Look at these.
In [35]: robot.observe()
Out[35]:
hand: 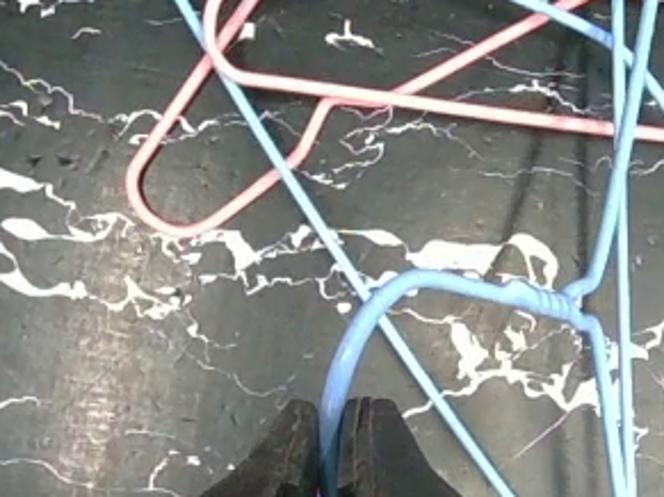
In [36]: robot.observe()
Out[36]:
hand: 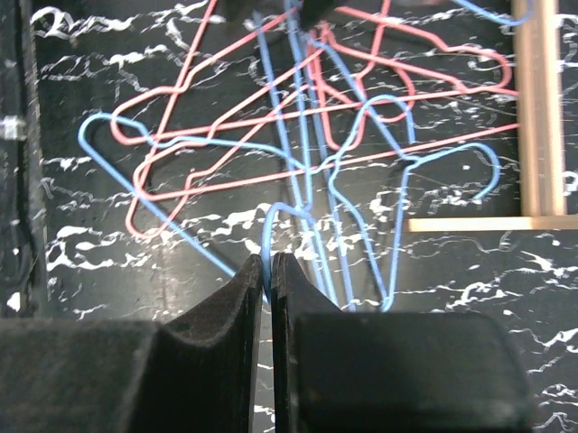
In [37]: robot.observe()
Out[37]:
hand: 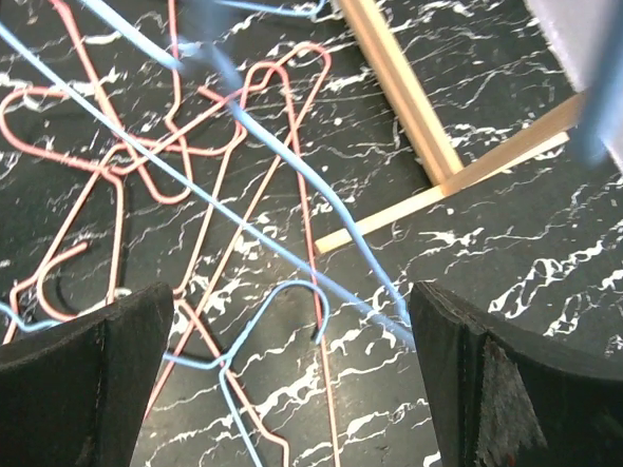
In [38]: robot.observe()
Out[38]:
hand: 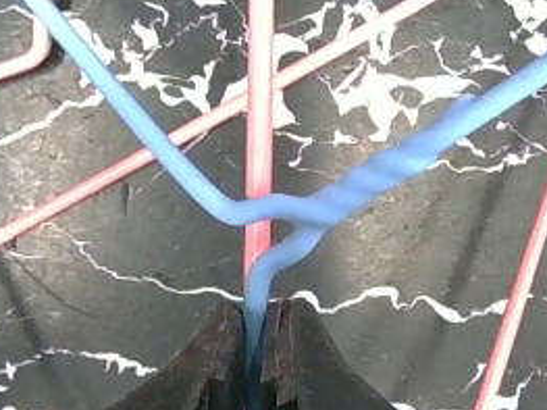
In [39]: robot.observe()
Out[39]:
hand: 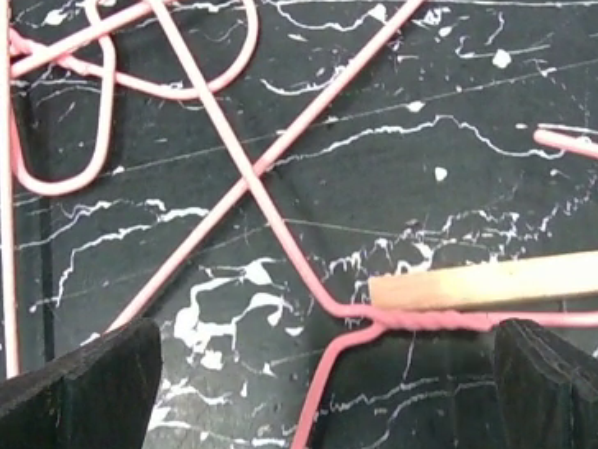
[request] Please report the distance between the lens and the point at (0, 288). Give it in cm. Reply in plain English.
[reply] Roughly 24.8 centimetres from the viewpoint.
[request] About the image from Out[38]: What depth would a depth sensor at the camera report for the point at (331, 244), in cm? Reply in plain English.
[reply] The camera is 24.4 centimetres from the point at (331, 244).
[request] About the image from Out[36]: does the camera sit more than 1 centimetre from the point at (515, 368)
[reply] Yes.
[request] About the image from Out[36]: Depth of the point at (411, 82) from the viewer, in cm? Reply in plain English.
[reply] Close to 36.0 centimetres.
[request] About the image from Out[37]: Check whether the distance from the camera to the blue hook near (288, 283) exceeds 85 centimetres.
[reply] No.
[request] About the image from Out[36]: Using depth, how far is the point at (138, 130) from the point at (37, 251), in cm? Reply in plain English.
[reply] About 14.5 centimetres apart.
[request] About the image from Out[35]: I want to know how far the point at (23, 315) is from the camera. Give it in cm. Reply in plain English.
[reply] I'd say 30.8 centimetres.
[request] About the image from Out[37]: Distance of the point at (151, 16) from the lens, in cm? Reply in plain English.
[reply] The point at (151, 16) sits about 38.7 centimetres away.
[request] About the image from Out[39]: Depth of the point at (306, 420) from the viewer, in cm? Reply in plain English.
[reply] It's 19.7 centimetres away.
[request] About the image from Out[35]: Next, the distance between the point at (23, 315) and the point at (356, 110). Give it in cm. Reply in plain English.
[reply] Looks like 13.2 centimetres.
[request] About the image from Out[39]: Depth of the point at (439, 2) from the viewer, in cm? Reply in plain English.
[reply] 24.1 centimetres from the camera.
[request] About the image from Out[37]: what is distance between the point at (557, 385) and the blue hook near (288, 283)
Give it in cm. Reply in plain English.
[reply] Roughly 29.9 centimetres.
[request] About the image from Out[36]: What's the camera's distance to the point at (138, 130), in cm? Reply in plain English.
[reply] 33.4 centimetres from the camera.
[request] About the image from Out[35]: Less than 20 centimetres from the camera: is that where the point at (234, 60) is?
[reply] No.
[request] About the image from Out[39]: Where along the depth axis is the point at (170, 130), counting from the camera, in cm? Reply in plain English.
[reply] Its depth is about 24.9 centimetres.
